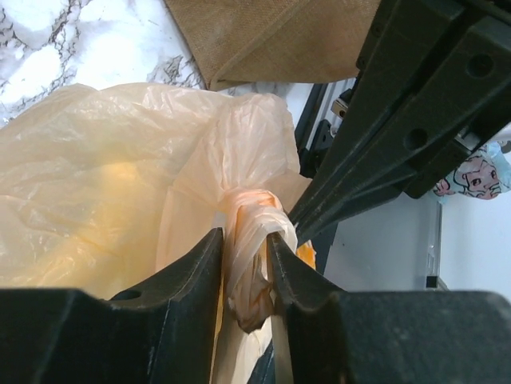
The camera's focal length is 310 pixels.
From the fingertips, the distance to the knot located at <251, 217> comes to 1.9 centimetres.
